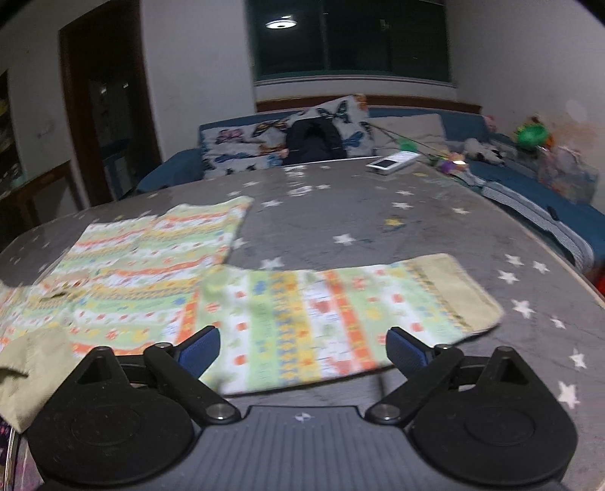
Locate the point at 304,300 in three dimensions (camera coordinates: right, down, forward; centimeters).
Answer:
(0.0, 3.1, 23.0)

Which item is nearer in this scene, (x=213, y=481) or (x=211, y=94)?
(x=213, y=481)

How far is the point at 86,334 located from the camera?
0.664 feet

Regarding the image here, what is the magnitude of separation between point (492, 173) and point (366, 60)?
1.71 meters

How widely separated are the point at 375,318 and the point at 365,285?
0.119ft

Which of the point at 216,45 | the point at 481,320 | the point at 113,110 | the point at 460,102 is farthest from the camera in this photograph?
the point at 113,110

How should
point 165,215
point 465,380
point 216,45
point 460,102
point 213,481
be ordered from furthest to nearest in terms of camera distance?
point 460,102
point 216,45
point 165,215
point 465,380
point 213,481

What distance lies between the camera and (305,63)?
2.17m

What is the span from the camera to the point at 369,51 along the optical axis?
2137mm

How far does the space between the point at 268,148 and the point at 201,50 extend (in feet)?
3.16

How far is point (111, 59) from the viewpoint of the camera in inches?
88.79

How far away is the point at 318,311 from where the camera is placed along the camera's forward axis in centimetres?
21.9

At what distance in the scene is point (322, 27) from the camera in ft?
6.45

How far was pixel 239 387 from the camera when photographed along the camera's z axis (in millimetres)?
163

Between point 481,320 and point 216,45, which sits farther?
point 216,45

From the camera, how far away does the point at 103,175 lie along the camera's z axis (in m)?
2.09

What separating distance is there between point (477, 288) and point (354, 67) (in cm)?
281.2

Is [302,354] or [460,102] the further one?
[460,102]

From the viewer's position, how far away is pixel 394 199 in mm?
400

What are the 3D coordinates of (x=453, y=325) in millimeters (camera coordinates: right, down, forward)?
(113, 47, 188)

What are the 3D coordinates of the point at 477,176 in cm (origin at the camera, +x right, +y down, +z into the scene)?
(103.6, -51.6, 140.3)

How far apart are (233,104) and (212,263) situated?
1940mm

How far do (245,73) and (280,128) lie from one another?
1.828 feet
